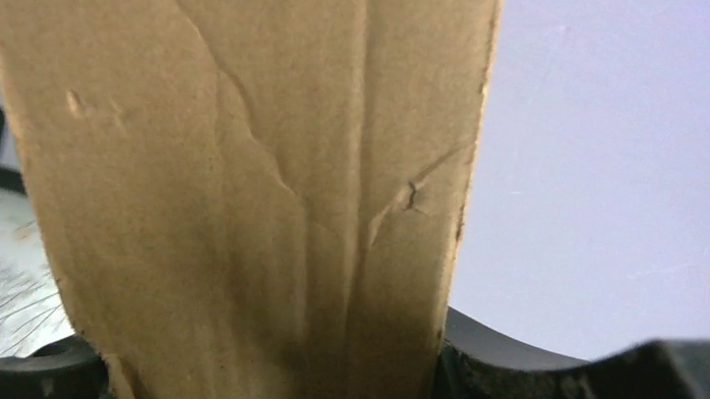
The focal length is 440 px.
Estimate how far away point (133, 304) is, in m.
0.069
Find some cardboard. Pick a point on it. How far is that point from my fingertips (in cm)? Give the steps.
Where the fingertips would meet: pixel (289, 269), depth ≈ 14.9 cm
Cardboard: pixel (244, 100), depth ≈ 5.7 cm
Ahead = object depth − fingertip depth = 5.7 − 14.9 = -9.2 cm
Right of the fingertips ≈ -0.5 cm
Down from the fingertips ≈ -3.3 cm
Distance = √(ahead² + right² + down²) = √((-9.2)² + (-0.5)² + (-3.3)²) = 9.8 cm
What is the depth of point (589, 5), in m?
0.370
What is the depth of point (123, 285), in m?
0.068
